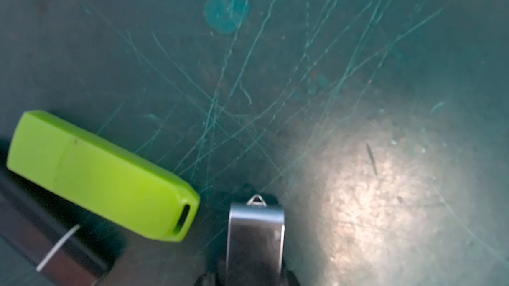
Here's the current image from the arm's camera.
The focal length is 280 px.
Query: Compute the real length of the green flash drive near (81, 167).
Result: About 5.7 centimetres
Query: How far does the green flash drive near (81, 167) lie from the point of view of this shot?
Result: About 8.3 centimetres
